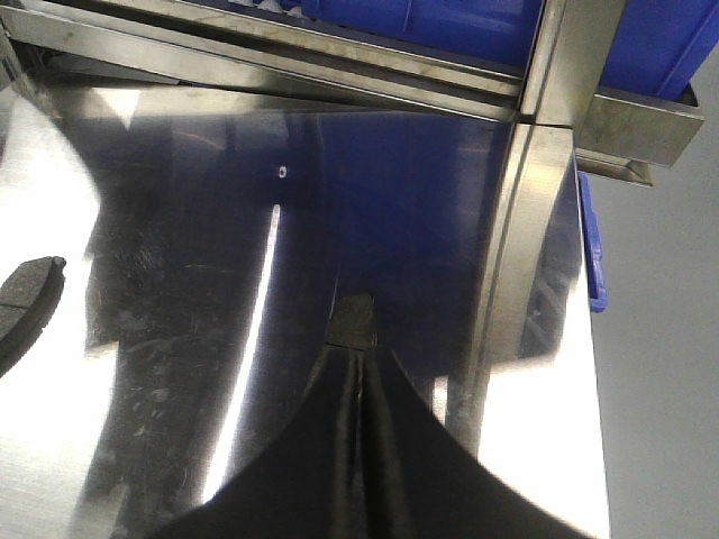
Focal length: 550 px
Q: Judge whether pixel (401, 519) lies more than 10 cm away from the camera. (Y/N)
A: N
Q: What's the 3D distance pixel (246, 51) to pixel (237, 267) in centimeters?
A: 29
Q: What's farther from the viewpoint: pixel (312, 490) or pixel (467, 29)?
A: pixel (467, 29)
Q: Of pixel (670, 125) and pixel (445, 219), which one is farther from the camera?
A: pixel (670, 125)
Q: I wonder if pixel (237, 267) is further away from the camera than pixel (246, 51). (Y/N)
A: N
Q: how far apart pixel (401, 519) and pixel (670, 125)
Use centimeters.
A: 65
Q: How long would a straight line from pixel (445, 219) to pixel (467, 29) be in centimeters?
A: 25
